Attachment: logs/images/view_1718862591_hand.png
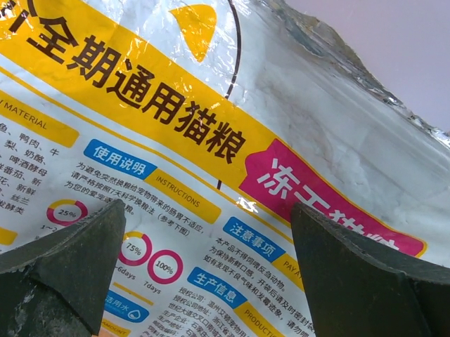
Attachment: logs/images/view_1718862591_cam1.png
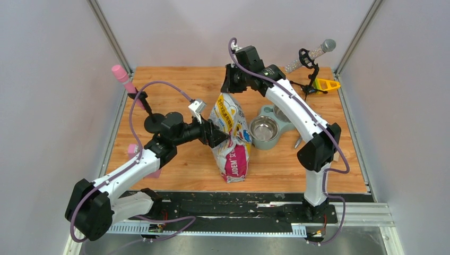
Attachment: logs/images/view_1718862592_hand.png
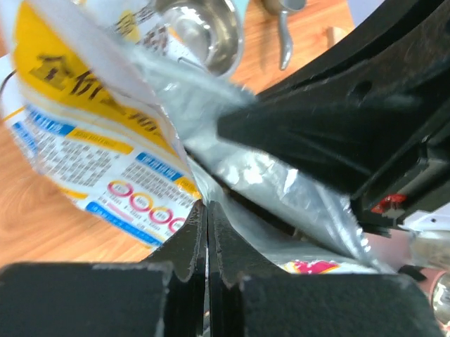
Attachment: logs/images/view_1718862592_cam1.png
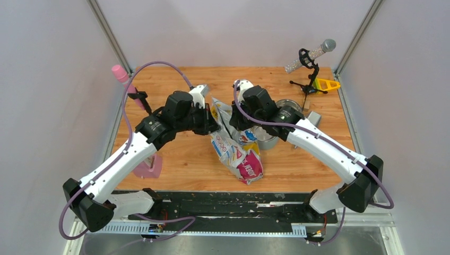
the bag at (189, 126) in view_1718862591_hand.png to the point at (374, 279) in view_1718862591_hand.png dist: 9 centimetres
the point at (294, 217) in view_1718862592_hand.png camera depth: 17 centimetres
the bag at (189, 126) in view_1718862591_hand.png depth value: 13 centimetres
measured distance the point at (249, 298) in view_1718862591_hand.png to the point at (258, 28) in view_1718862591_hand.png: 13 centimetres
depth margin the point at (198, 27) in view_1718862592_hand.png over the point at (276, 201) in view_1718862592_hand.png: 25 centimetres
